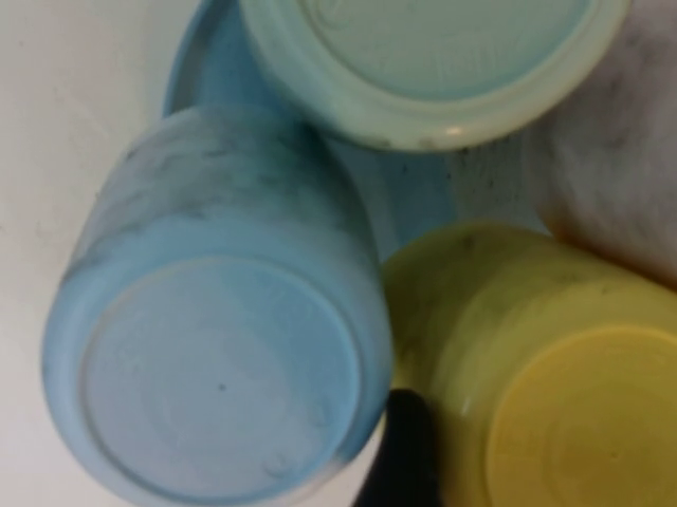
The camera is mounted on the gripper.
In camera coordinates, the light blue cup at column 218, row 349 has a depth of 10.2 cm.
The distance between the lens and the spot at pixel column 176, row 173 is 11.5 cm.
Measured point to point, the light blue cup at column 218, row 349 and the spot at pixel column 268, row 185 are 2.9 cm apart.
